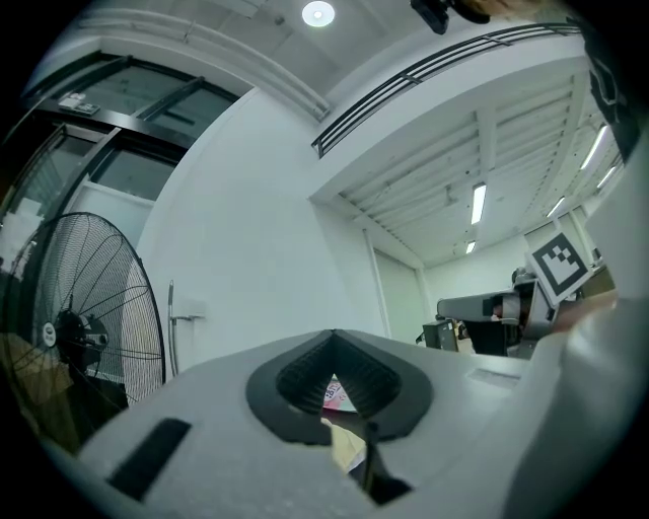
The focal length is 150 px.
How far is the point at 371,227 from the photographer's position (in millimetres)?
2473

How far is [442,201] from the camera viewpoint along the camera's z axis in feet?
6.950

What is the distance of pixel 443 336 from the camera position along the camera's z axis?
6.268 feet

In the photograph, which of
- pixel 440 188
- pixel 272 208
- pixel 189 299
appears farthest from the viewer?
pixel 440 188

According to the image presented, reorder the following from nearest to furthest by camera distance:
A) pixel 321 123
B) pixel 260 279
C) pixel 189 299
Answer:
pixel 189 299
pixel 260 279
pixel 321 123

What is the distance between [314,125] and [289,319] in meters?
3.567

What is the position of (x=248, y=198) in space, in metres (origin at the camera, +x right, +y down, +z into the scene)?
(-0.586, -0.442, 1.042)

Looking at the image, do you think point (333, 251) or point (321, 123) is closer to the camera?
point (333, 251)

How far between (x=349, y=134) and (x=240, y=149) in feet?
3.520

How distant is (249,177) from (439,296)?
19.242ft

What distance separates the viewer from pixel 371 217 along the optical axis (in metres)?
2.453

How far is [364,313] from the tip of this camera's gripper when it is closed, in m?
1.662

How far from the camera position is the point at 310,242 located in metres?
1.380

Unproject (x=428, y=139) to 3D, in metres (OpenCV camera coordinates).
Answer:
(1.056, -1.225, 1.187)

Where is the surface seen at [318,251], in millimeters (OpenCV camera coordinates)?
(-74, -46, 1415)

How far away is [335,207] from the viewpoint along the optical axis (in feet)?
6.082

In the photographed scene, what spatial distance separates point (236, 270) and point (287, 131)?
6.918 feet

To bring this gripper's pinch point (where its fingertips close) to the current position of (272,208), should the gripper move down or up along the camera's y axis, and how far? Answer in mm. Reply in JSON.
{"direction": "up", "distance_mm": 449}

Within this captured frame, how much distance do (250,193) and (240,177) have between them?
0.158 metres

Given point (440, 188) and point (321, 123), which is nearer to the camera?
point (440, 188)

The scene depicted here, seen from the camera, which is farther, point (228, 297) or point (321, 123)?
point (321, 123)

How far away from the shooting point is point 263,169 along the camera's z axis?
1.240 metres

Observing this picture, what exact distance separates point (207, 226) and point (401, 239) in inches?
137.70

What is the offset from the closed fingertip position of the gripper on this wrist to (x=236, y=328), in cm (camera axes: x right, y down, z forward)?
(-49.4, 33.8, 60.5)

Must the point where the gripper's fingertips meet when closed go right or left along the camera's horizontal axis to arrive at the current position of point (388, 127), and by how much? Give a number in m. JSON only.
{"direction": "right", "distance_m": 0.503}

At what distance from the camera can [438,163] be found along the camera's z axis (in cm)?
146.2

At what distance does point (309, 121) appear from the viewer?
2555 millimetres
